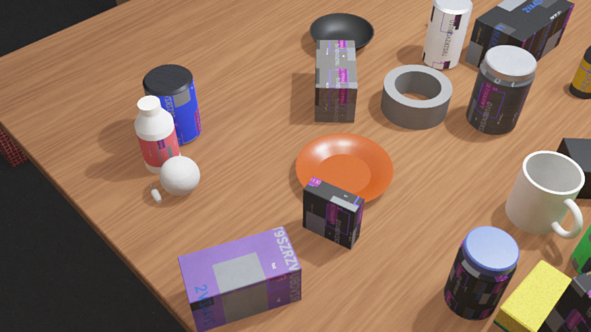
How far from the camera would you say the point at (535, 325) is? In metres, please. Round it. 0.63 metres
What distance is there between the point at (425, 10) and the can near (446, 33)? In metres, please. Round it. 0.22 metres
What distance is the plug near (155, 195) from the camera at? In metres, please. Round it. 0.80 metres
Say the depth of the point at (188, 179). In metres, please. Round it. 0.78 metres
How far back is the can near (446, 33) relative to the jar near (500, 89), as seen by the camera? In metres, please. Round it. 0.13 metres
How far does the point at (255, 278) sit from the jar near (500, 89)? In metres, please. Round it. 0.47 metres
